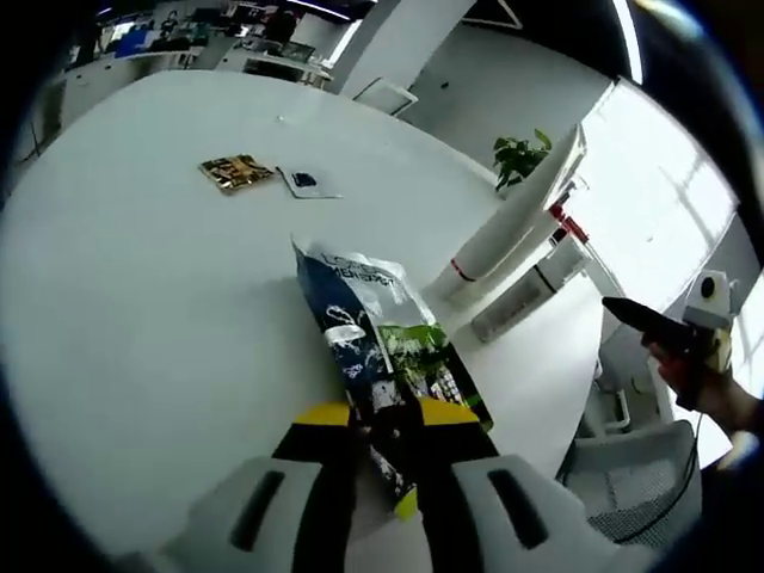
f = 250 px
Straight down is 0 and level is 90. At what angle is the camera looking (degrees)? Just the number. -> 50
